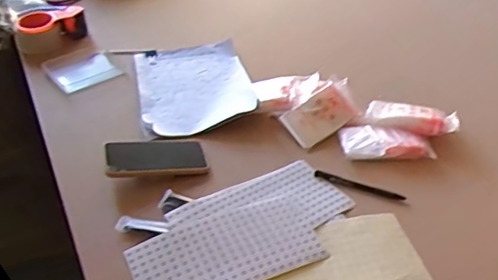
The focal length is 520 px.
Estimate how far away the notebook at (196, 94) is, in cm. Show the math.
Opposite edges: (138, 100), (251, 82)
Real size: about 22.1 cm
Size in the image = sqrt((251 - 138)^2 + (100 - 82)^2) = 114 px
Depth = focal length * real size / size in the image = 520 * 22.1 / 114 = 100.8 cm
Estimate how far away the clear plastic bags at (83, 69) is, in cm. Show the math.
Opposite edges: (42, 66), (123, 72)
Real size: about 16.3 cm
Size in the image = sqrt((123 - 42)^2 + (72 - 66)^2) = 81 px
Depth = focal length * real size / size in the image = 520 * 16.3 / 81 = 104.6 cm
